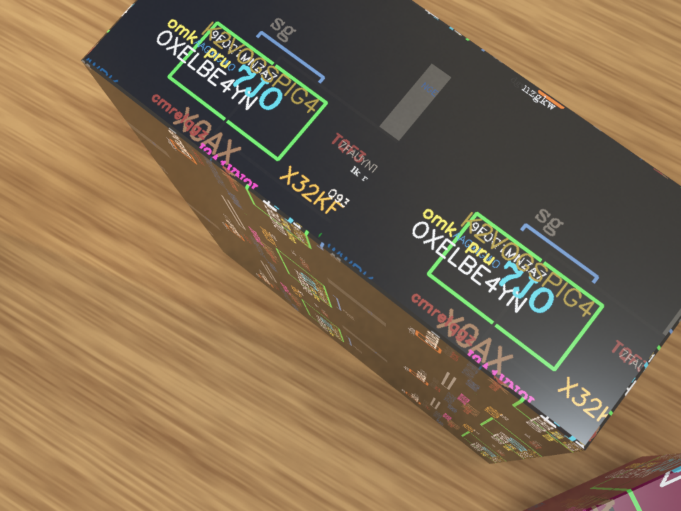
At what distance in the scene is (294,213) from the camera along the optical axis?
212mm

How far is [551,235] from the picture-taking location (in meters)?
0.21

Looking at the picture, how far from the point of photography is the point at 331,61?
0.725 ft

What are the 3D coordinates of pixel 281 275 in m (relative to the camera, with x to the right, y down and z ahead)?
(-0.021, 0.007, 0.324)

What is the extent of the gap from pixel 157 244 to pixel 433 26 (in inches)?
9.11

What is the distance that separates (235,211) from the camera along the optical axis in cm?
26.5

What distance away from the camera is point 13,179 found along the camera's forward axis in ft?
1.42

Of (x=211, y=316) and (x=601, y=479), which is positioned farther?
(x=211, y=316)

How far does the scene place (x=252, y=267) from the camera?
37.8 centimetres

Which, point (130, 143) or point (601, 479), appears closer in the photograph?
point (601, 479)

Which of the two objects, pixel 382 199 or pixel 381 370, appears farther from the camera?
pixel 381 370

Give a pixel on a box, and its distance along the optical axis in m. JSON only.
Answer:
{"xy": [412, 204], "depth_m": 0.211}

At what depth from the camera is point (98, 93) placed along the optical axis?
44.0 centimetres

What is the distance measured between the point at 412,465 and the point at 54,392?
0.532 feet

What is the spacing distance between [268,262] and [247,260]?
0.05 m

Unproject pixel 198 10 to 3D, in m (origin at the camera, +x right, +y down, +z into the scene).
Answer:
(-0.035, -0.061, 0.226)

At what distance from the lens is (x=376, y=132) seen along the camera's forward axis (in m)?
0.22

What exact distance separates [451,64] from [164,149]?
87 millimetres
